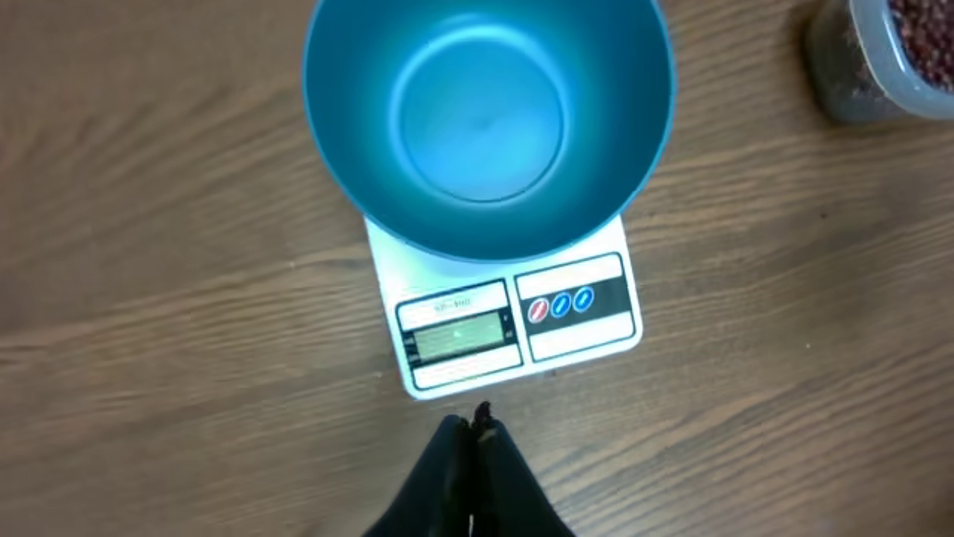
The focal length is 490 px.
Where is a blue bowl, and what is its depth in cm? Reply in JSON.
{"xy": [492, 103], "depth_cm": 28.3}
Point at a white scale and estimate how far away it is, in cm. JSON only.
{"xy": [492, 322], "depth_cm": 29.6}
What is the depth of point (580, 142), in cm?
27.9
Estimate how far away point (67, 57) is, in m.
0.31
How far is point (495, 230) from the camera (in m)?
0.27
